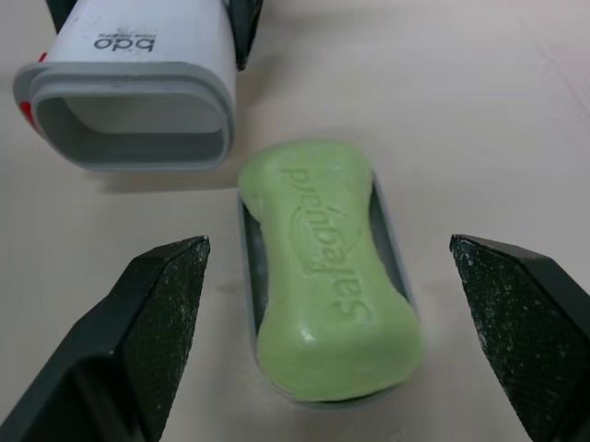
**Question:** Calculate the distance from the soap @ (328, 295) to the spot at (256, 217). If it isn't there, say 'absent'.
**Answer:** 4.1 cm

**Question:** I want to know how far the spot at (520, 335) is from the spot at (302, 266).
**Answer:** 5.6 cm

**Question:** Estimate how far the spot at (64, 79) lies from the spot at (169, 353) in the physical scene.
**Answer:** 9.5 cm

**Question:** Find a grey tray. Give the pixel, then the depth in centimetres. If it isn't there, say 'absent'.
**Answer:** (393, 254), 13.4 cm

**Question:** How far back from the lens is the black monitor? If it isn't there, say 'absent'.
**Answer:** absent

